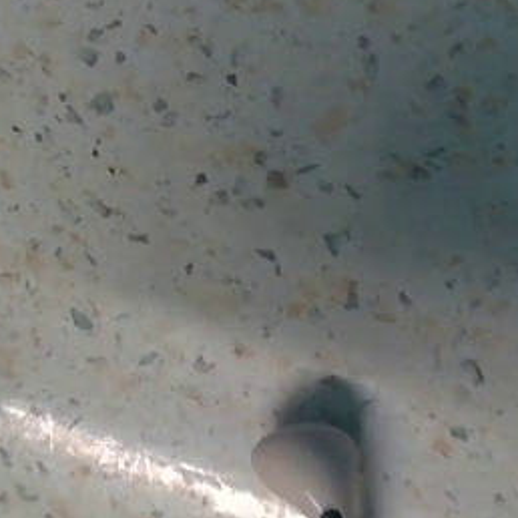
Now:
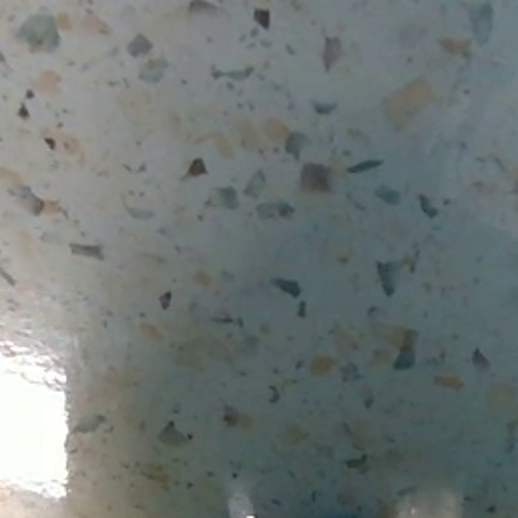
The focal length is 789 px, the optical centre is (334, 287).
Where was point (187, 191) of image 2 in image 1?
[197, 195]
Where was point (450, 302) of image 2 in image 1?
[378, 258]
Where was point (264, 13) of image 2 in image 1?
[232, 76]
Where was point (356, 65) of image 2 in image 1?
[293, 103]
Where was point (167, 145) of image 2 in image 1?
[182, 166]
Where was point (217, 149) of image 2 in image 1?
[213, 165]
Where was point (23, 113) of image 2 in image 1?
[95, 153]
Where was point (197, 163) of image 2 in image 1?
[201, 176]
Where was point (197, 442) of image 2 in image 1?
[218, 370]
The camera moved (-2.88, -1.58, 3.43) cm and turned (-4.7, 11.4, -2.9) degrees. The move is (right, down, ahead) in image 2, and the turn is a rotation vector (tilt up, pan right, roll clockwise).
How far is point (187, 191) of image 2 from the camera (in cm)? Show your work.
Same point in image 1: (197, 195)
Lens distortion: small
Without the rotation = (197, 195) rotated by (4.7, -11.4, 2.9) degrees = (31, 110)
Shift in x = 31 - 187 = -156 px
Pixels from centre = 31 - 334 = -303 px
Depth = (focal length * move right - pixels from centre * move ahead) / shift = (789 * (-2.88) - (-303) * 3.43) / (-156) = (-2272.32 - (-1039.29)) / (-156) = -1233.03 / (-156) = 7.9 cm
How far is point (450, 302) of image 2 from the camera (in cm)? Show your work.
Same point in image 1: (378, 258)
Lens distortion: small
Without the rotation = (378, 258) rotated by (4.7, -11.4, 2.9) degrees = (223, 190)
Shift in x = 223 - 450 = -227 px
Pixels from centre = 223 - 334 = -111 px
Depth = (focal length * move right - pixels from centre * move ahead) / shift = (789 * (-2.88) - (-111) * 3.43) / (-227) = (-2272.32 - (-380.73)) / (-227) = -1891.59 / (-227) = 8.3 cm
